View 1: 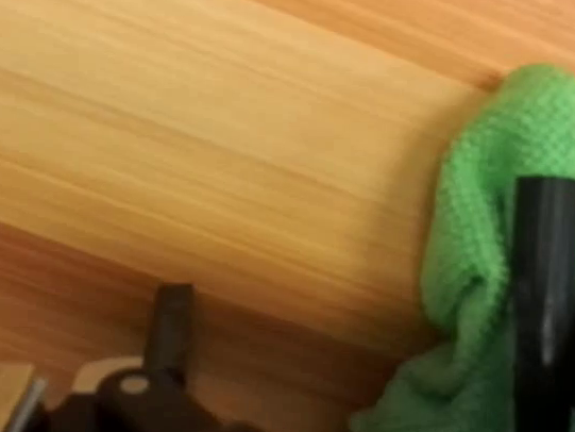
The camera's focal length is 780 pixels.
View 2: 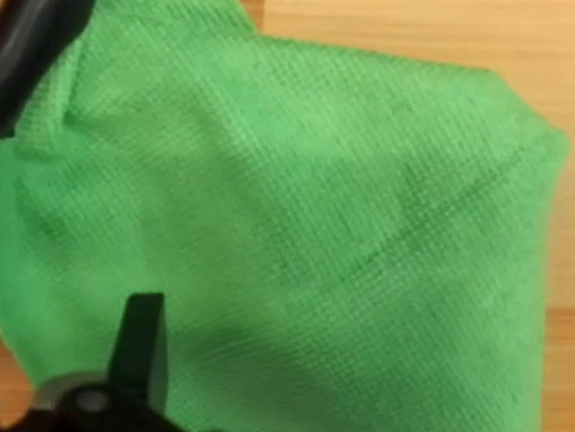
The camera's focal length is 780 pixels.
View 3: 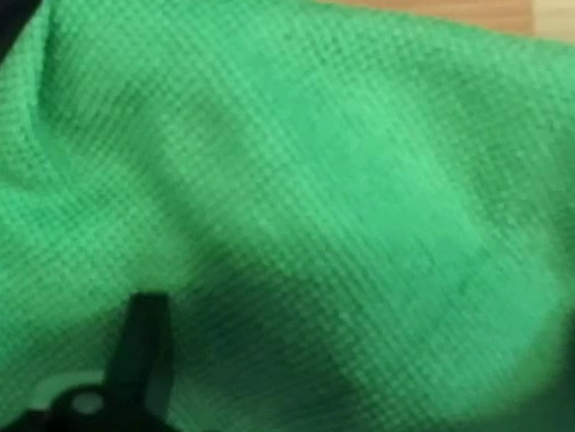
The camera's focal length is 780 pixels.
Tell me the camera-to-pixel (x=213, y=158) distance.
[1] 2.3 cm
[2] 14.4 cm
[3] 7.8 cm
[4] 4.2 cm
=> [2] 14.4 cm
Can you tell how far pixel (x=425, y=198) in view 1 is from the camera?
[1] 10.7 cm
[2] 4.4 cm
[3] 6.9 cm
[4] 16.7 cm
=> [4] 16.7 cm
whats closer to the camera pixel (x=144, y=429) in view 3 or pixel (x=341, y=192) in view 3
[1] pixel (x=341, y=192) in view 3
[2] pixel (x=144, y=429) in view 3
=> [2] pixel (x=144, y=429) in view 3
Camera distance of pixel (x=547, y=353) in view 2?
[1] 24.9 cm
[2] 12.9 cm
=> [1] 24.9 cm
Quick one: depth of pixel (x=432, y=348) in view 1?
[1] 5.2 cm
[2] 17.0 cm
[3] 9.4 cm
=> [2] 17.0 cm
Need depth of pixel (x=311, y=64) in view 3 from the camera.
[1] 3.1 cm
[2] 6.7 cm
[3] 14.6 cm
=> [3] 14.6 cm
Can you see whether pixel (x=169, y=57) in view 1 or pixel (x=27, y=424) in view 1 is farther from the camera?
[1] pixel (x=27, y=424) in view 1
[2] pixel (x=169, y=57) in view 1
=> [2] pixel (x=169, y=57) in view 1
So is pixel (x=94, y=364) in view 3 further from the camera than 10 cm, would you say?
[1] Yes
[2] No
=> [1] Yes
